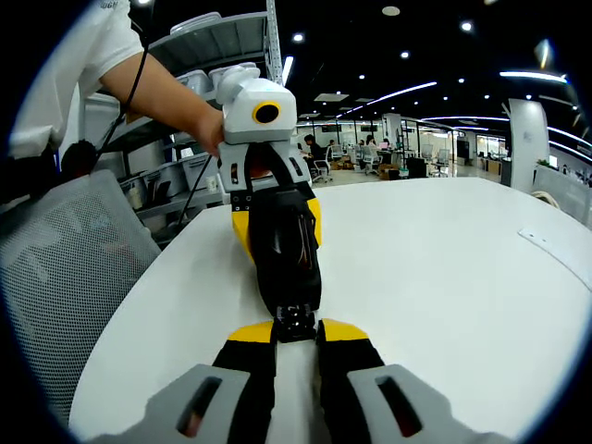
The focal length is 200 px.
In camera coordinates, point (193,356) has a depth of 4.0 inches.
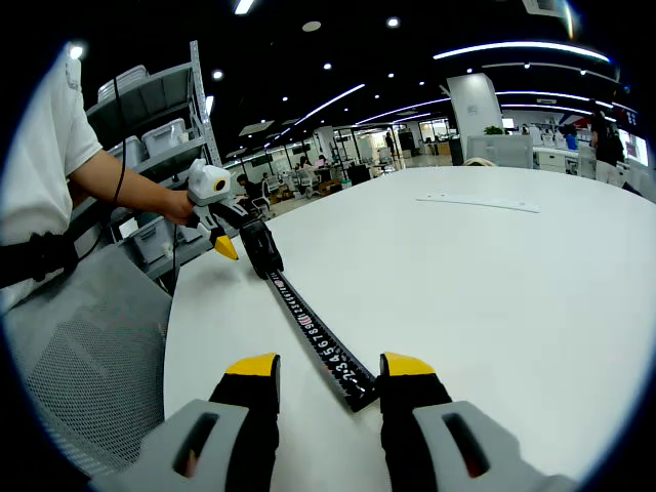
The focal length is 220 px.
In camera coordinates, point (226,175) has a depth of 13.7 inches.
